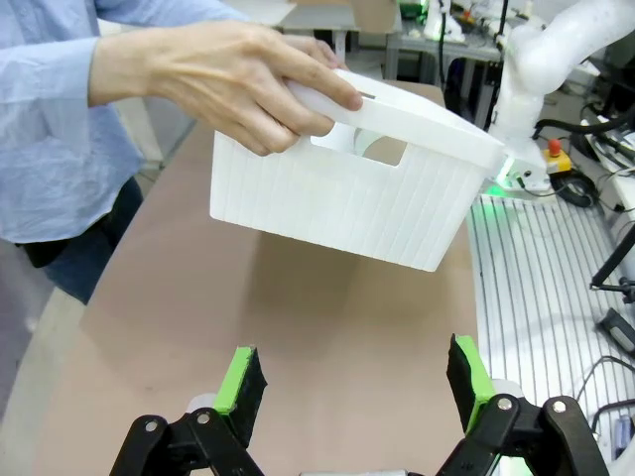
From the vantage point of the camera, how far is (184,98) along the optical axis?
22.3 cm

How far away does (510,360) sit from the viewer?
0.567 m

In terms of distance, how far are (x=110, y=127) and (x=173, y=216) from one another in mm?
220

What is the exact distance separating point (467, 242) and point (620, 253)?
0.289 m

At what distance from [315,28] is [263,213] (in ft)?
5.693

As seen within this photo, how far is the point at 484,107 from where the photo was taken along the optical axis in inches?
76.26

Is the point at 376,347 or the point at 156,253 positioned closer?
the point at 376,347

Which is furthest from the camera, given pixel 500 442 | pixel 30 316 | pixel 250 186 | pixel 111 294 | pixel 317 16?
pixel 317 16

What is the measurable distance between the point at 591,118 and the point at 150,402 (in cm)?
142.9

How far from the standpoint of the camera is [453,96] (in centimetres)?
216.0

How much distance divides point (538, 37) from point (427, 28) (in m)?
1.558

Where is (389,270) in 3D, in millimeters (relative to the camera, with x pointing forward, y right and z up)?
(535, 107, -39)

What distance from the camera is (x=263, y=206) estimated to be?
33.5cm

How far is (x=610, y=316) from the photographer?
0.560 m

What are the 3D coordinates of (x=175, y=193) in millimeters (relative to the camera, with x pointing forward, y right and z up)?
(657, -278, 97)

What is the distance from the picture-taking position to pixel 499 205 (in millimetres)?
821

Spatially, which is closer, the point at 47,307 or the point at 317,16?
the point at 47,307

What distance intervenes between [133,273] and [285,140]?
43.7 cm

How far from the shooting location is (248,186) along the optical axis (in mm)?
323

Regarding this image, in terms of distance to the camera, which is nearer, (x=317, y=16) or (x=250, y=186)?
(x=250, y=186)

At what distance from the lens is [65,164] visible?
0.493m

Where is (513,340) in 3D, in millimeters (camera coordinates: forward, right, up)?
(593, 367, -182)

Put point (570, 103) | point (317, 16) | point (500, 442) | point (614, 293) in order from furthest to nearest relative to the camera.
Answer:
point (570, 103)
point (317, 16)
point (614, 293)
point (500, 442)
